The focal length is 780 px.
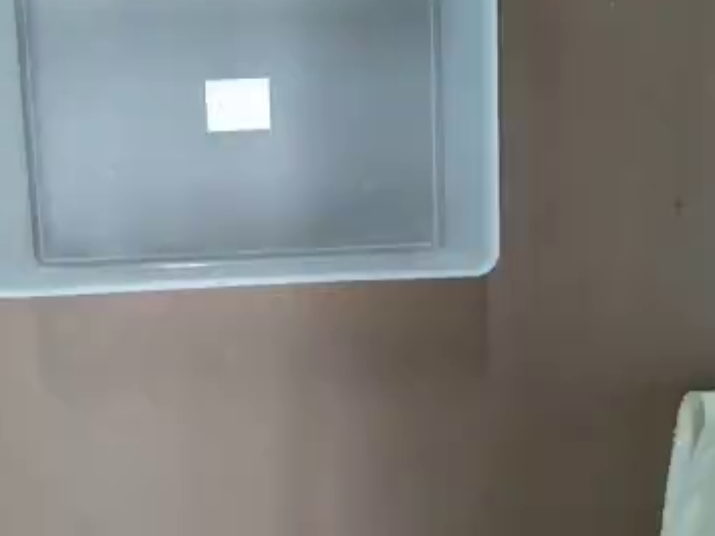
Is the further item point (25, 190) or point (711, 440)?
point (711, 440)

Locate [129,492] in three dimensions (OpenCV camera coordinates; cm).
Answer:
(-17.1, 16.9, 56.5)

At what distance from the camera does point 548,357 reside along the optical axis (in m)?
0.601

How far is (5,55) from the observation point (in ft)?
1.681

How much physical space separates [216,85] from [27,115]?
137 millimetres

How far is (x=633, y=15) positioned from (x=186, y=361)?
16.07 inches

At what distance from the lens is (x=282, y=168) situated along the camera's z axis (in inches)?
22.46

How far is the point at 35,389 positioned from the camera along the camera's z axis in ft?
1.813

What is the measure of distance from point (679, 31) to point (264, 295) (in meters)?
0.354

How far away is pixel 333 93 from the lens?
1.879 feet

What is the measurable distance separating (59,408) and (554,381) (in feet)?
1.219

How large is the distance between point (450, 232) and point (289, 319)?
0.131 m

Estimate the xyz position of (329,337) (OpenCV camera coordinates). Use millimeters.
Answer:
(-22, 52, 578)

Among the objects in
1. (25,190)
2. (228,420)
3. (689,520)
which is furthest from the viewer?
(689,520)

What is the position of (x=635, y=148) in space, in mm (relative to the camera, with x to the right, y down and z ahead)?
(201, -86, 600)

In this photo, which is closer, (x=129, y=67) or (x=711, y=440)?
(x=129, y=67)

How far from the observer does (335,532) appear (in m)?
0.586

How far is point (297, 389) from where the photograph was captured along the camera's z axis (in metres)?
0.577

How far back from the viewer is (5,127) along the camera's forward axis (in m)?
0.502

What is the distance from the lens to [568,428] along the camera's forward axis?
0.605m

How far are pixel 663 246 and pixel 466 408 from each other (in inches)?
7.41

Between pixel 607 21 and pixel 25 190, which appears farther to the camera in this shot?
pixel 607 21

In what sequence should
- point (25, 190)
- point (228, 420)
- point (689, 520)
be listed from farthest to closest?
point (689, 520) > point (228, 420) > point (25, 190)
